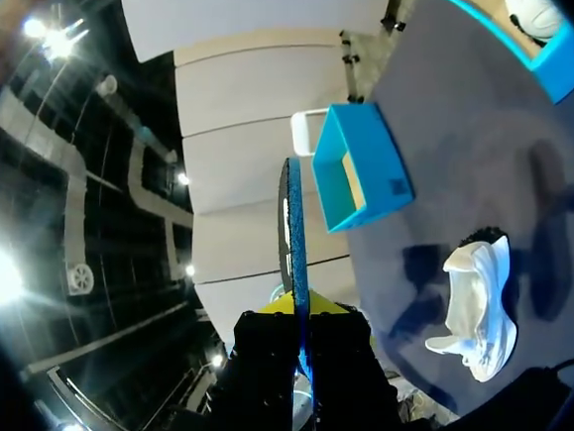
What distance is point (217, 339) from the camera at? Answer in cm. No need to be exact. 613 centimeters
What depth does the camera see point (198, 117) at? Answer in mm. 1798 millimeters
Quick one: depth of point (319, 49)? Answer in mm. 1688 millimeters
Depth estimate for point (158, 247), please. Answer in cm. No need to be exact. 477 centimeters
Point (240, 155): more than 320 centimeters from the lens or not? No
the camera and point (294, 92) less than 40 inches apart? No
